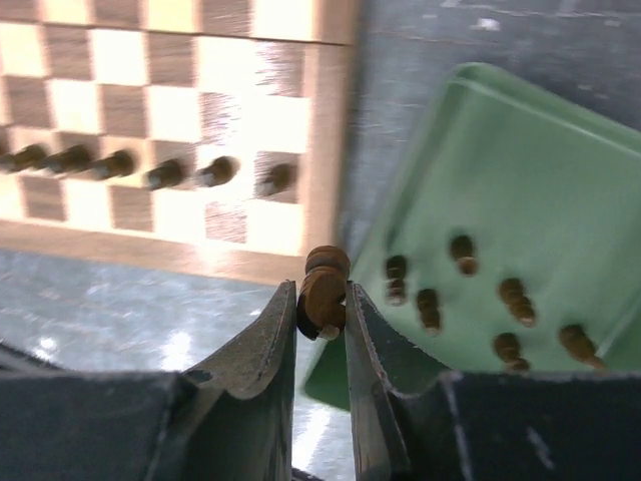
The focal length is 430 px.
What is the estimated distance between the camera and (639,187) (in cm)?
24.6

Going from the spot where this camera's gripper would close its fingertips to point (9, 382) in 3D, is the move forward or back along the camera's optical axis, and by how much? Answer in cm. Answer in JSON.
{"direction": "back", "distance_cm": 11.5}

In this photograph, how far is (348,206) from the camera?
0.277 metres

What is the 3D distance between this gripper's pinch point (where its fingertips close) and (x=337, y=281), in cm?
0.7

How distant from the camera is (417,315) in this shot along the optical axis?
0.294m

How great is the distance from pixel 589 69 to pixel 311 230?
178 millimetres

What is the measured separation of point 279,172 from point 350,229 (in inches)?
2.50

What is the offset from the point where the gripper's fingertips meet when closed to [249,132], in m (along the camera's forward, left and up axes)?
(0.096, 0.040, 0.079)

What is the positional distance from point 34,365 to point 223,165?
0.264 metres

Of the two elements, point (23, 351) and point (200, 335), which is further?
point (23, 351)

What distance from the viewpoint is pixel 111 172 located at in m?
0.244

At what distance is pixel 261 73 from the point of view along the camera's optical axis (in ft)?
0.766

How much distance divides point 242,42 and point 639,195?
242 mm

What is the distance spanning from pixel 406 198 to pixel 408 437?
0.761ft

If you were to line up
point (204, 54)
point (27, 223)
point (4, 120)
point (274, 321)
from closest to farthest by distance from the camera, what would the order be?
point (274, 321)
point (204, 54)
point (4, 120)
point (27, 223)

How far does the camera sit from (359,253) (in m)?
0.285

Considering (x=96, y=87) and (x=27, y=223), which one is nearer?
(x=96, y=87)

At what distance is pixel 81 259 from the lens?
0.292 meters

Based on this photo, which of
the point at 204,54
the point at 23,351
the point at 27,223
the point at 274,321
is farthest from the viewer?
the point at 23,351

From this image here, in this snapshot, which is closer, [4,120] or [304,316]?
[304,316]

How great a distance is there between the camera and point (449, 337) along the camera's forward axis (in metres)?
0.296

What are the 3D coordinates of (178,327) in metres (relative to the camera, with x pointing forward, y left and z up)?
(0.329, 0.107, -0.066)

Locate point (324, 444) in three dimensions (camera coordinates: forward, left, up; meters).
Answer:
(0.345, -0.003, -0.164)

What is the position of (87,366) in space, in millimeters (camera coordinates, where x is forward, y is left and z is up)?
(355, 191, -103)

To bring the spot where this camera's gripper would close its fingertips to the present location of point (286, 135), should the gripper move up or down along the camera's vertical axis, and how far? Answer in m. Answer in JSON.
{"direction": "up", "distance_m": 0.077}

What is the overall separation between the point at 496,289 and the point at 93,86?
276 millimetres

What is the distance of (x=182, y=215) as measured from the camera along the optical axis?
27.0 cm
